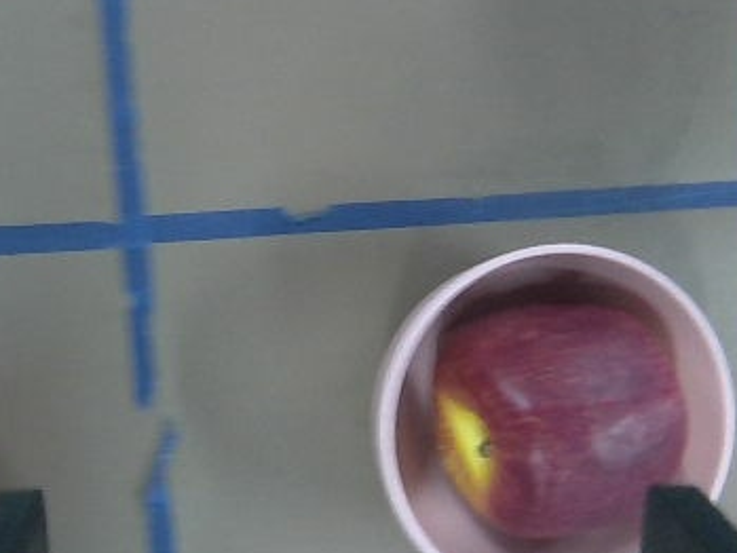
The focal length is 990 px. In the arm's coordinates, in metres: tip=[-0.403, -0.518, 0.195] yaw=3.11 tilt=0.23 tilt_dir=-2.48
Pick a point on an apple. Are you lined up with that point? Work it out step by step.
Apple: at (560, 406)
Going straight down, the gripper lands at: (219, 353)
Gap right in the image ≈ 0.097 m
Gap up in the image ≈ -0.011 m
Image right, in the arm's axes = (cos(yaw), sin(yaw)) = (cos(3.11), sin(3.11)) = (-1.000, 0.032)
Image up, in the arm's axes = (-sin(yaw), cos(yaw)) = (-0.032, -1.000)
Move = gap right × image right + gap up × image up = 0.097 × (-1.000, 0.032) + (-0.011) × (-0.032, -1.000) = (-0.097, 0.014) m
New position = tip + move = (-0.403, -0.518) + (-0.097, 0.014) = (-0.500, -0.504) m
Distance to move = √((-0.097)² + 0.014²) = 0.098 m
Lined up (within 0.02 m)? 0.098 ≥ 0.02, so no
